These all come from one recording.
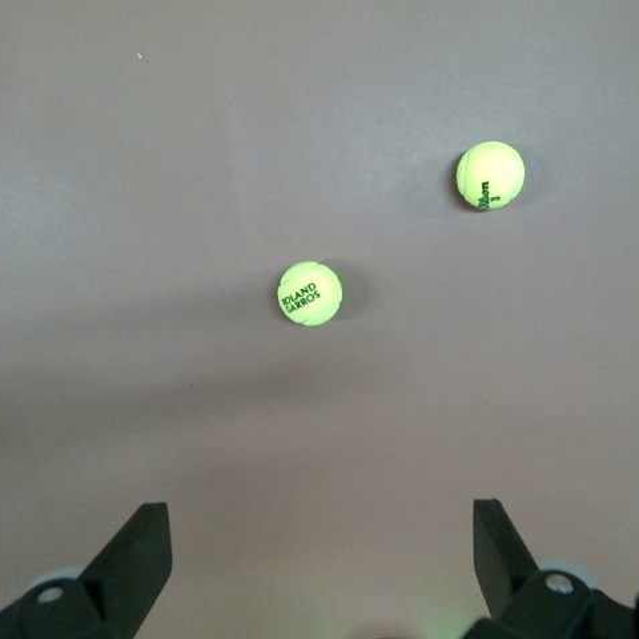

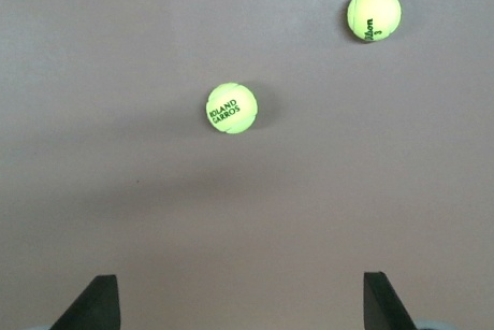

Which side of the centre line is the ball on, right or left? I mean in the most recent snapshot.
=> right
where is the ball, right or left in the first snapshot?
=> right
